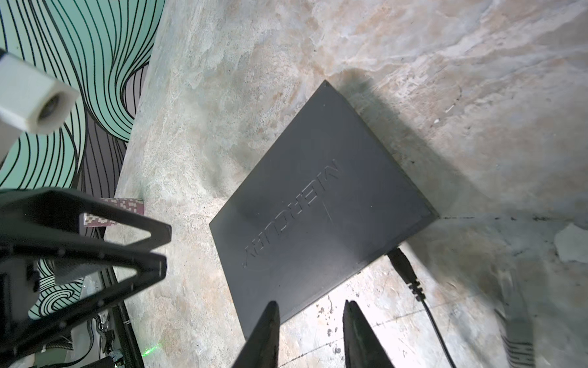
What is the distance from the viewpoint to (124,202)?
1.197 feet

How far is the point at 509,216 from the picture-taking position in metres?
0.10

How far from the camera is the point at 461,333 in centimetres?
10.8

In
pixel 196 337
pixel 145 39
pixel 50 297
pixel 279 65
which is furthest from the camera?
pixel 50 297

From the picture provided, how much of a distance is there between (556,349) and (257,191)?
0.18m

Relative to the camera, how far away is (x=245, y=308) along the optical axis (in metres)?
0.17

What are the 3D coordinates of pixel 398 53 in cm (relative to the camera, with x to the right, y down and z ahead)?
(6.8, -7.9, 14.0)

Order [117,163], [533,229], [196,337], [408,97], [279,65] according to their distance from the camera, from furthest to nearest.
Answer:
[117,163], [196,337], [279,65], [408,97], [533,229]

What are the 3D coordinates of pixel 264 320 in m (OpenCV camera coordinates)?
(-0.010, 0.046, 0.080)

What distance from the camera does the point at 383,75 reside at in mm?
145

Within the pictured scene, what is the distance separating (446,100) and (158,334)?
0.41m

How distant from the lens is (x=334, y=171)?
5.26 inches

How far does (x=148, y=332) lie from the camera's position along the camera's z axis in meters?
0.34

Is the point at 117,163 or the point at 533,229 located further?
the point at 117,163

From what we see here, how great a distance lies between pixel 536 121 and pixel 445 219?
0.06 meters

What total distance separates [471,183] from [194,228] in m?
0.28

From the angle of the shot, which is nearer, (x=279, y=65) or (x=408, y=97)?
(x=408, y=97)

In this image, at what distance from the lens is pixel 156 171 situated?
360mm

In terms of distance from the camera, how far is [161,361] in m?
0.30

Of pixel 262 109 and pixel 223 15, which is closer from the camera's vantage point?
pixel 262 109

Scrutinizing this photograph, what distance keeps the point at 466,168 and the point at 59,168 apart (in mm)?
636

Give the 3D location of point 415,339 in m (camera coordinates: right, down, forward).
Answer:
(0.069, 0.082, 0.120)

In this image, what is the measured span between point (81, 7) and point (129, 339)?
19.80 inches
